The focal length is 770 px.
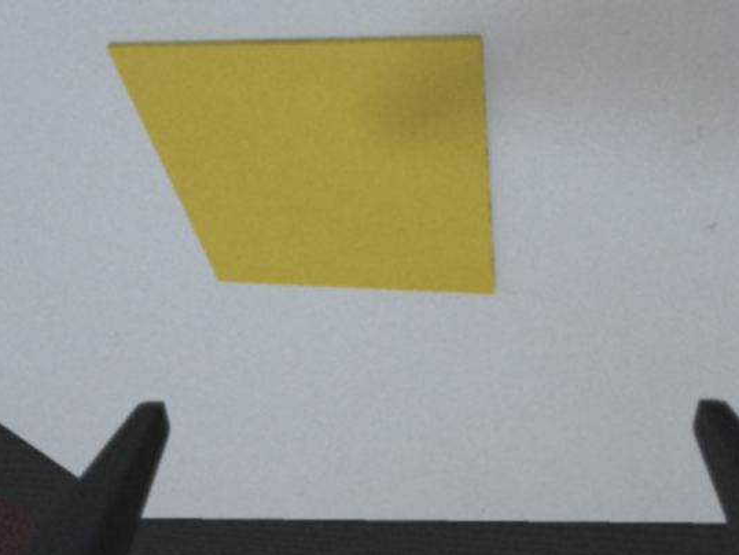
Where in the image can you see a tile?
(324, 155)

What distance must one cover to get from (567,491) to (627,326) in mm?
123

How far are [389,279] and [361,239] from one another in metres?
0.019

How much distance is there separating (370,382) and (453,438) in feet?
0.159

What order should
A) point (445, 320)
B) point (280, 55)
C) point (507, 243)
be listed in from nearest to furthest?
point (280, 55) → point (507, 243) → point (445, 320)

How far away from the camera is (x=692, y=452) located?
28.7 centimetres

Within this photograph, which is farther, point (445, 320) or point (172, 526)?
point (172, 526)

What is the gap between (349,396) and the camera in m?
0.299

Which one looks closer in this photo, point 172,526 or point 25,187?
point 25,187

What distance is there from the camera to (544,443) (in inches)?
11.84

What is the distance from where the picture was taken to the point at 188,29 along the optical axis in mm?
178

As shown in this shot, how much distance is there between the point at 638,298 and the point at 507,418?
0.283ft

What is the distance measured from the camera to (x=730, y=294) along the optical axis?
0.705ft

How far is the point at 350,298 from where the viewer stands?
24.9 centimetres

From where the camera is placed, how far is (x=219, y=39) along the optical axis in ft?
0.585

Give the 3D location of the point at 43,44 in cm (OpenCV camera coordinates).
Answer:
(-7.9, -5.7, 18.9)

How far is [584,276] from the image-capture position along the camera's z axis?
0.220 meters

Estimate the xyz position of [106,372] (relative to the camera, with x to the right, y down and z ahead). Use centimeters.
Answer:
(-10.7, 3.9, 32.0)
